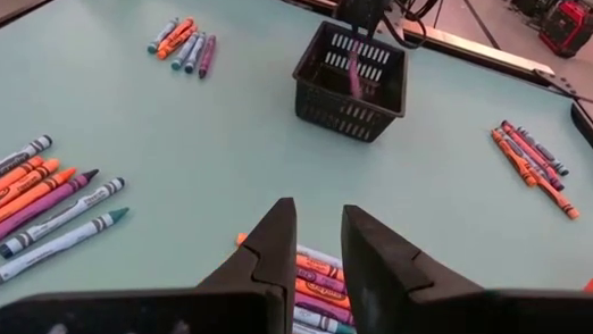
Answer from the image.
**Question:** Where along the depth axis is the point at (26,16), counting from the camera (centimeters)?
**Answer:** approx. 39.1 cm

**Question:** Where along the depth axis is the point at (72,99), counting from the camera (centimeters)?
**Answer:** approx. 32.4 cm

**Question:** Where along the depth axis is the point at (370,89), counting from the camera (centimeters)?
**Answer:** approx. 46.3 cm

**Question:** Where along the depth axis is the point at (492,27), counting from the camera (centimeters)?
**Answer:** approx. 363.8 cm

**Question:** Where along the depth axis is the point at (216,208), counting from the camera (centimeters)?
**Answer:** approx. 28.4 cm

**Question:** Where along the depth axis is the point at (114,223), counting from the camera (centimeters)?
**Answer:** approx. 25.2 cm

